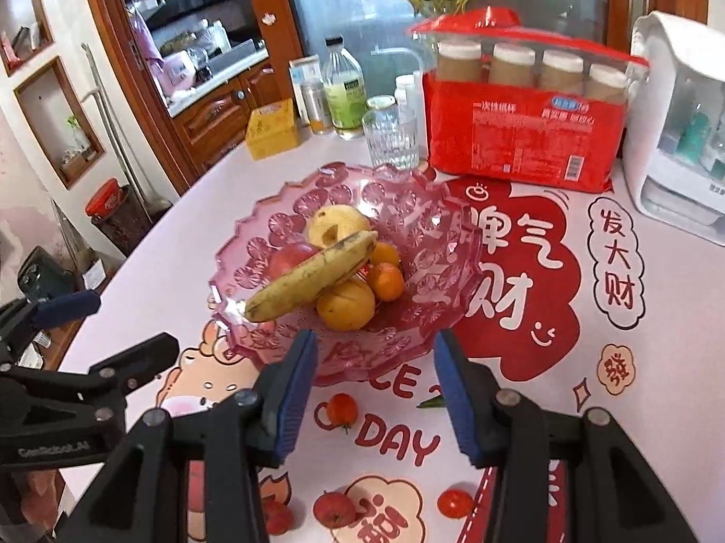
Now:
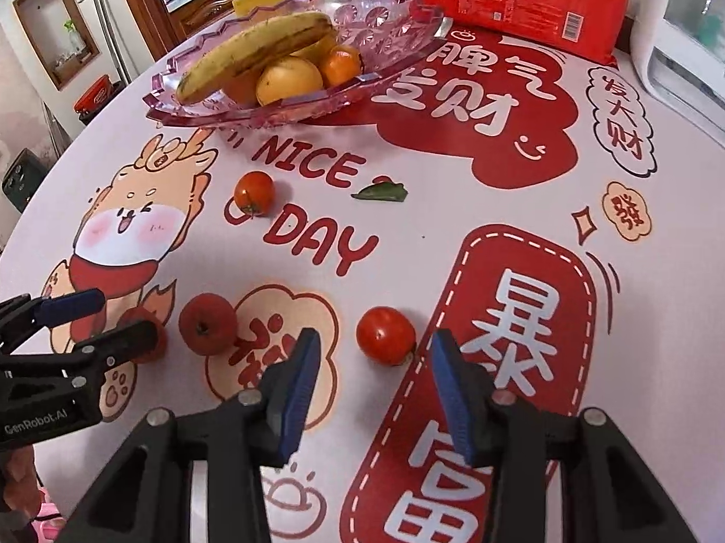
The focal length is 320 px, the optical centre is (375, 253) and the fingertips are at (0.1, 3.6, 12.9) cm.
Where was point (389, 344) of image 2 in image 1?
[458, 510]
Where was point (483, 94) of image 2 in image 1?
[504, 279]
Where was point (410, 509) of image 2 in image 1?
out of view
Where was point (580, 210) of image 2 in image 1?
[579, 383]
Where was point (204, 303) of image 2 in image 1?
[333, 502]
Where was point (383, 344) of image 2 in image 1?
[455, 510]
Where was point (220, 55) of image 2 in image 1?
[287, 293]
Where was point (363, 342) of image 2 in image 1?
[442, 510]
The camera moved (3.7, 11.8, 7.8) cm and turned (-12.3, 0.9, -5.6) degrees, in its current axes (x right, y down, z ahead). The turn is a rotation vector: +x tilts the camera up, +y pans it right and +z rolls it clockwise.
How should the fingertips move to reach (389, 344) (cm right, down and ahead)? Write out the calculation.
Match in image 1: (458, 510)
Lens distortion: too large to triangulate
Depth by eye ≈ 14.0 cm
Right of the camera ≈ 0.6 cm
Down from the camera ≈ 4.2 cm
From the fingertips = (right, down, depth) - fingertips = (0.6, 4.2, 14.0) - (0.1, 3.6, 12.9) = (0.5, 0.6, 1.1) cm
Would closing now pinch that exact spot? maybe
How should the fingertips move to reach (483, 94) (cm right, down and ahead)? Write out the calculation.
Match in image 1: (504, 279)
Lens distortion: too large to triangulate
Depth by eye ≈ 25.8 cm
Right of the camera ≈ 10.0 cm
Down from the camera ≈ -14.7 cm
From the fingertips = (right, down, depth) - fingertips = (10.0, -14.7, 25.8) - (0.1, 3.6, 12.9) = (9.9, -18.3, 12.9) cm
Would closing now pinch that exact spot? no
